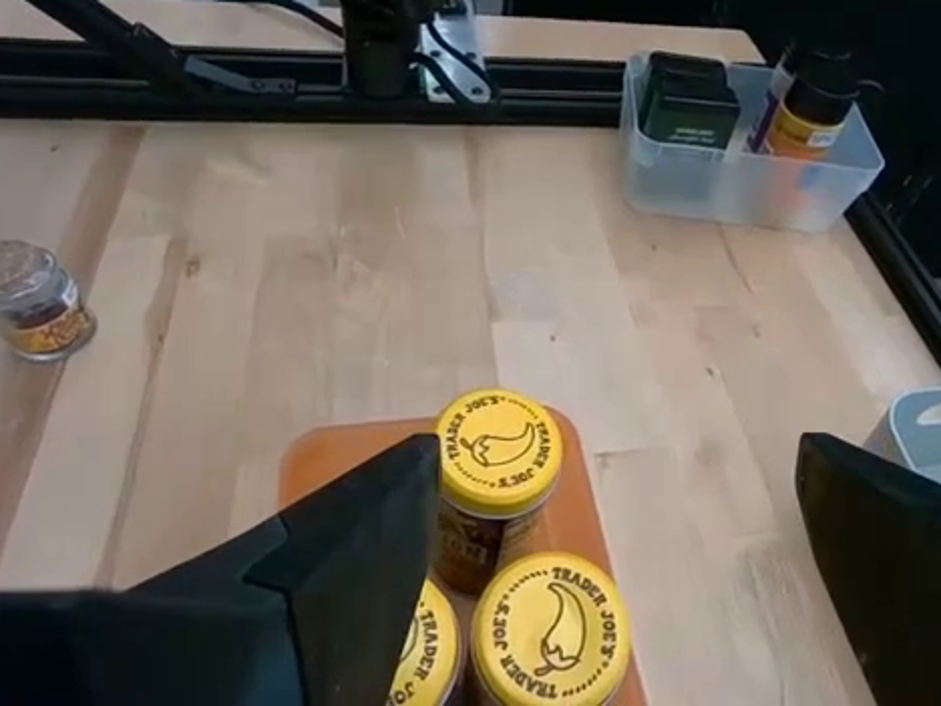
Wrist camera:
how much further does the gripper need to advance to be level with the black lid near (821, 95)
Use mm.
~367 millimeters

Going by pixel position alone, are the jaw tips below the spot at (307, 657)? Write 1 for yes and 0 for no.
0

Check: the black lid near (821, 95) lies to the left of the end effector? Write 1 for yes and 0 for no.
0

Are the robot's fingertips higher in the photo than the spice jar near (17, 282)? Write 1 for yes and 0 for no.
0

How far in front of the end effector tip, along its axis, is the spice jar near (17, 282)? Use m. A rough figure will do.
~0.21 meters

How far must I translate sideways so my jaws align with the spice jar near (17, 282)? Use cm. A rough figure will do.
left 28 centimeters

